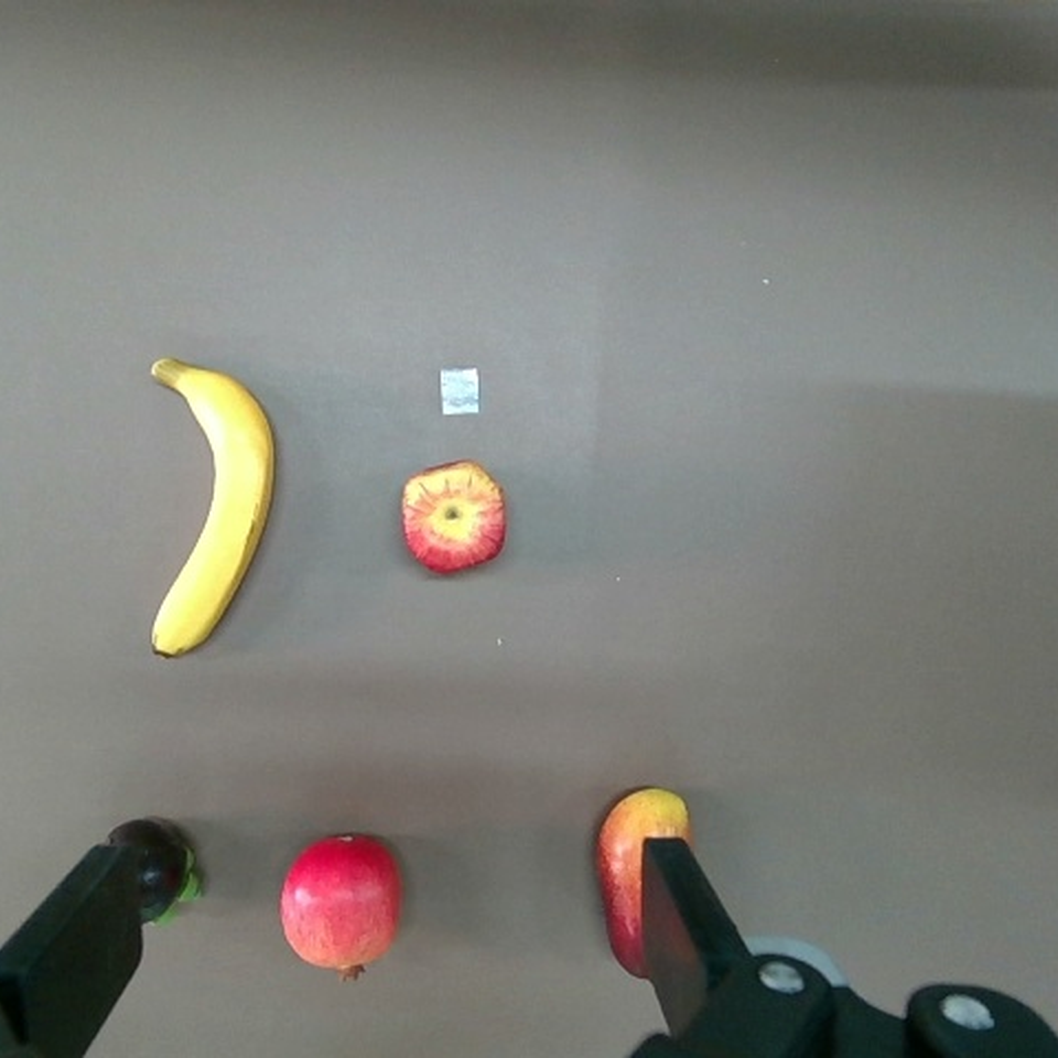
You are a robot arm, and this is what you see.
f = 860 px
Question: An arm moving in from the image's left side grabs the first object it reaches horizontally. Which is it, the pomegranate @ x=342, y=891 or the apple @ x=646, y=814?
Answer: The pomegranate

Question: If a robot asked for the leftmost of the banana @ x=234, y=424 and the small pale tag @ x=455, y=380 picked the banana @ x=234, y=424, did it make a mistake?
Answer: No

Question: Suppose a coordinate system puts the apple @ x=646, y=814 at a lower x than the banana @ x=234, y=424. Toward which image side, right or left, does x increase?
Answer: Left

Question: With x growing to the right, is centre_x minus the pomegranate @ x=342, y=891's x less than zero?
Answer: No

